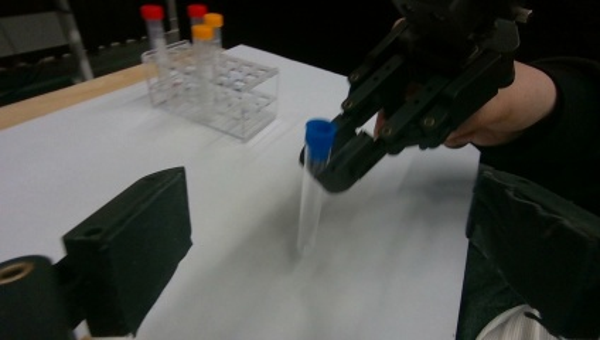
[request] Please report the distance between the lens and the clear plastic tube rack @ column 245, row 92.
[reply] Estimated at 34.5 cm.
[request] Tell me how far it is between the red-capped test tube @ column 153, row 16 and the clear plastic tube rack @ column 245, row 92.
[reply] About 14.3 cm apart.
